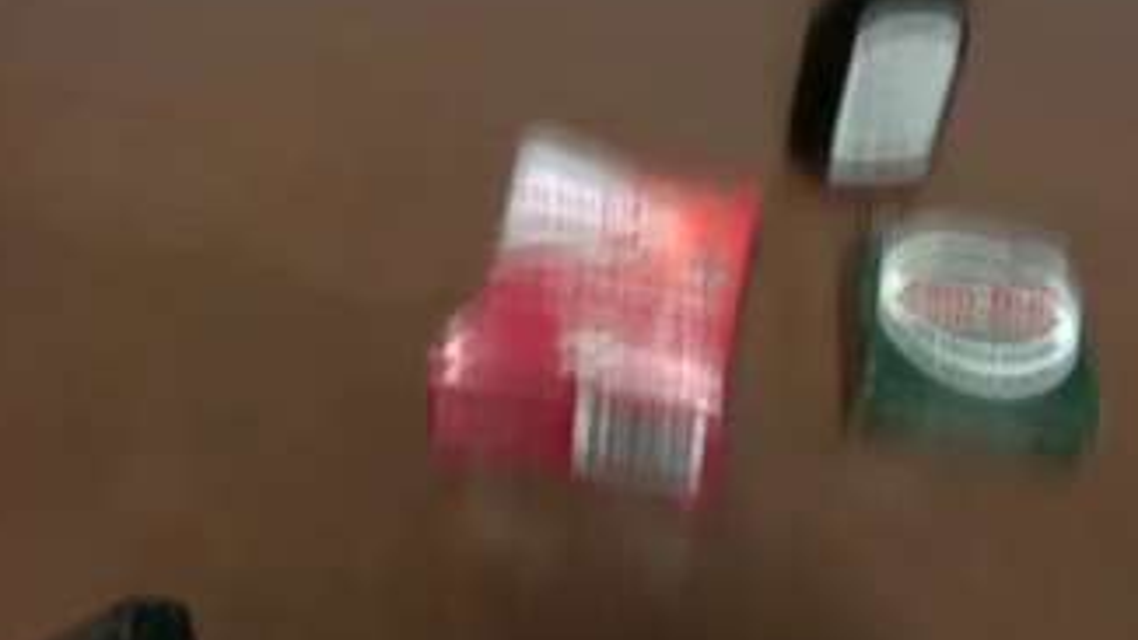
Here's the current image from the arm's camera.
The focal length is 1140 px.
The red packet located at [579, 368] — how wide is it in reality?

6.1 cm wide.

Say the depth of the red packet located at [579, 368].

Somewhere near 26.0 cm.

